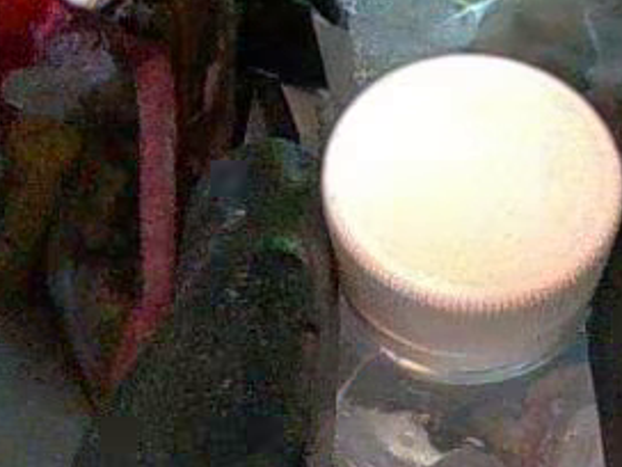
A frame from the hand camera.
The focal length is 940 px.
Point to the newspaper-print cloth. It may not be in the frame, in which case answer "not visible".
not visible

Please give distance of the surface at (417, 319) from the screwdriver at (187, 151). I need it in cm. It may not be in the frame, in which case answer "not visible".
not visible

Locate a white screw cap and estimate the distance from the camera (cm). It may not be in the frame, in which case answer "not visible".
(469, 214), 8.3cm

